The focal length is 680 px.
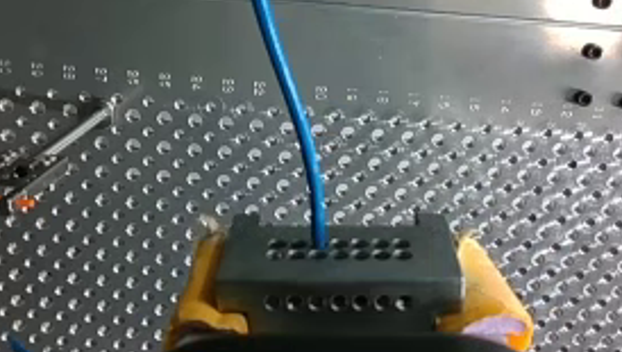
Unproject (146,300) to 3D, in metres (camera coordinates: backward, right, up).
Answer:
(-0.488, -0.116, -0.088)

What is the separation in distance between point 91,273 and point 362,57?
0.784 feet

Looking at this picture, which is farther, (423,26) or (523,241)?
(523,241)

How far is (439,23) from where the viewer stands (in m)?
0.42

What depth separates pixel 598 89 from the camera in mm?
435

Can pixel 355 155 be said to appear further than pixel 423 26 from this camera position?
Yes

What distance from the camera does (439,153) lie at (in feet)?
1.48

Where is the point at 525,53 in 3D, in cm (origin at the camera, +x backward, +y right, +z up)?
(-42.8, 13.5, 7.7)

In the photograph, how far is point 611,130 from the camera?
1.454 ft

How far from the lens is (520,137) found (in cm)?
44.6

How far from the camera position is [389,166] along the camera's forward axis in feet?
1.49

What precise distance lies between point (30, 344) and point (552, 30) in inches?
16.47

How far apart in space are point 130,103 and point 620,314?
0.37 m

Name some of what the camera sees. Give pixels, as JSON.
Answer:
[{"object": "grey connector", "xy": [339, 271]}]

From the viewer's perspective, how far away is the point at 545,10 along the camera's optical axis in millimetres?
419

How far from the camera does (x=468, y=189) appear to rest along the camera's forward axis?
0.46 metres

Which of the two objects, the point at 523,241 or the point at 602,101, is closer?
the point at 602,101

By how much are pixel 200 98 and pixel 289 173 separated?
7.6cm
